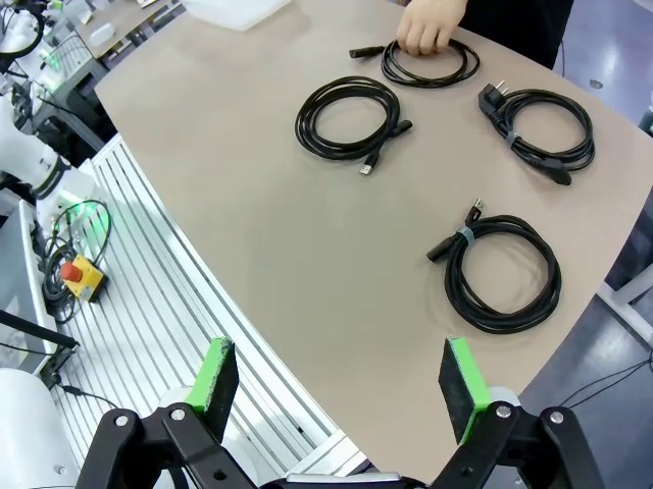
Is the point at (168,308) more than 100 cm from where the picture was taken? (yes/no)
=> No.
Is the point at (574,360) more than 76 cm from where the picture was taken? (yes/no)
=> Yes.
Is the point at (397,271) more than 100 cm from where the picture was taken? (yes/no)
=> No.
